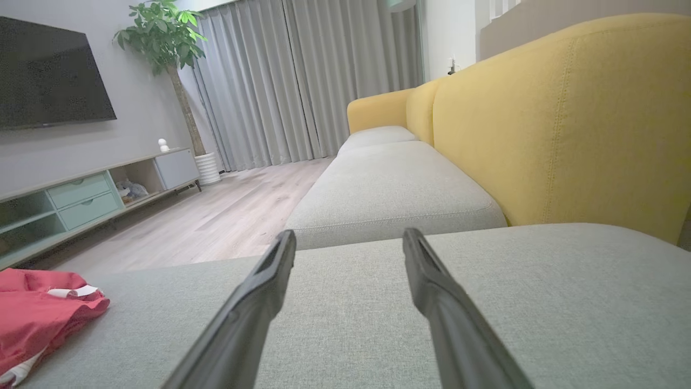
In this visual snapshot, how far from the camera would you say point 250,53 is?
10.881 feet

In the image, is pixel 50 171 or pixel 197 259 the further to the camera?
pixel 50 171

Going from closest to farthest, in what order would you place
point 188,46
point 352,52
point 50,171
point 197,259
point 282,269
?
point 282,269 < point 197,259 < point 50,171 < point 188,46 < point 352,52

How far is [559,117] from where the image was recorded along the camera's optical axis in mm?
461

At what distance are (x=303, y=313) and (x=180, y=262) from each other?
1.345 metres

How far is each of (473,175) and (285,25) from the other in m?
3.381

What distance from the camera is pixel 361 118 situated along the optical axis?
282.8 centimetres

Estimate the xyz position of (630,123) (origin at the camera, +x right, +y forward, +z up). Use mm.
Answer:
(481, 426, 158)

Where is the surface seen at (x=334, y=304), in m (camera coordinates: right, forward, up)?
(-0.012, 0.299, -0.099)

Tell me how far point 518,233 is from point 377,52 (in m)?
3.414

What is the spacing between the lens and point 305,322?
11.02 inches

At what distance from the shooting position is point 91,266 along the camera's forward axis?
150.5cm

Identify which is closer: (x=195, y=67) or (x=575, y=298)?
(x=575, y=298)

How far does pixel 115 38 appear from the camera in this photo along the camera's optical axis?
2409 millimetres

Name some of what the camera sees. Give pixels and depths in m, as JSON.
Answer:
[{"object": "plant", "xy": [167, 37], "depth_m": 2.624}, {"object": "TV cabinet", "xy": [81, 195], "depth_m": 1.745}]

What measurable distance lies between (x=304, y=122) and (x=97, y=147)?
2171mm

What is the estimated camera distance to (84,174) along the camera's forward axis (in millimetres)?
1755

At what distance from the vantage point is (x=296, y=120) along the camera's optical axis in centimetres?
355.8
